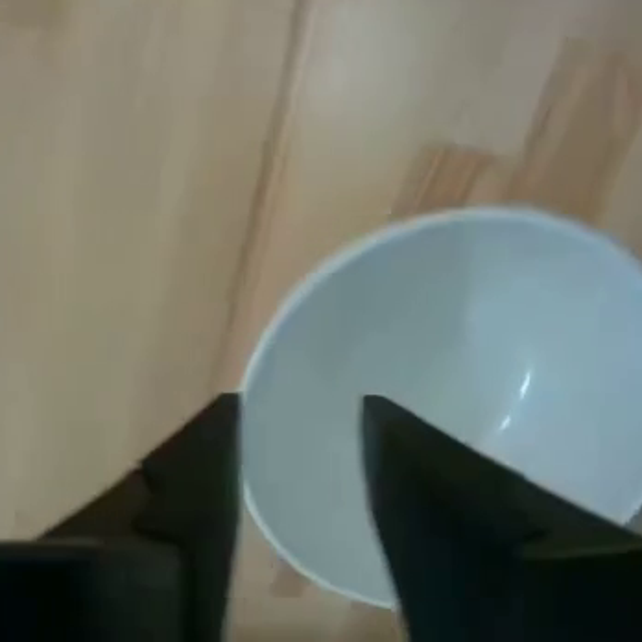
Is the white bowl at 486,403 positioned to the left or right of the gripper in this frame? -> right
How far forward must the end effector still travel before its fingertips draw level with the white bowl at 486,403, in cm? Digits only. -> 14.1
